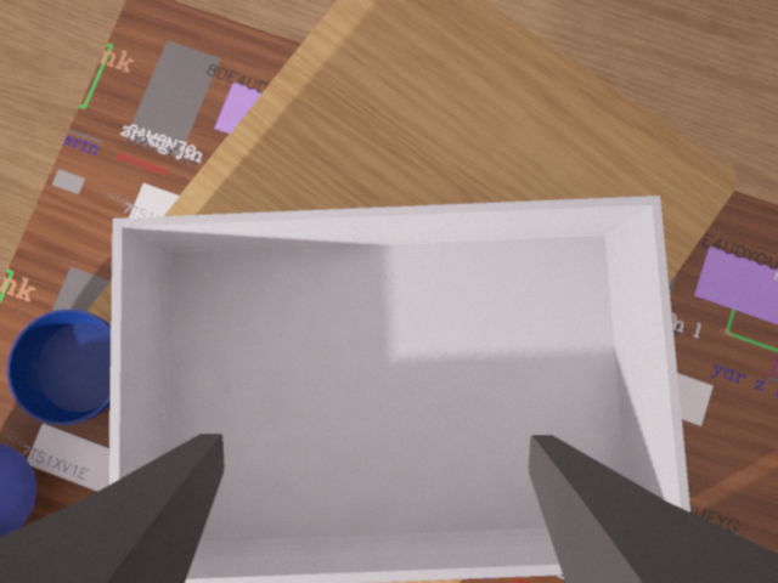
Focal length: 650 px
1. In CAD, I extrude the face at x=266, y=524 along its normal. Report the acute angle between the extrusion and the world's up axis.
About 0°
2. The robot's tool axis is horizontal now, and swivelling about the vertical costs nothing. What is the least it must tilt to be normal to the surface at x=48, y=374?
About 90°
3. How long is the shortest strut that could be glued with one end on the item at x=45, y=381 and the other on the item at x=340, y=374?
About 1.6 cm
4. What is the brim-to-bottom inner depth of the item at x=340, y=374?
About 7.0 cm
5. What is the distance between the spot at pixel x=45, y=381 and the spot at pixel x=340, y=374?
About 17.0 cm
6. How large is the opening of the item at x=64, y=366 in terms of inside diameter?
About 6.0 cm
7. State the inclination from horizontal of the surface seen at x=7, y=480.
About 65°
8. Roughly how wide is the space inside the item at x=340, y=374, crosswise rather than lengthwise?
About 16.4 cm
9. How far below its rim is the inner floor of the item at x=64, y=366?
About 2.0 cm
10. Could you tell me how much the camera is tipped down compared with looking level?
About 83°
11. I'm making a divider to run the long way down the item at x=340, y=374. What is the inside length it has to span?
About 25.6 cm
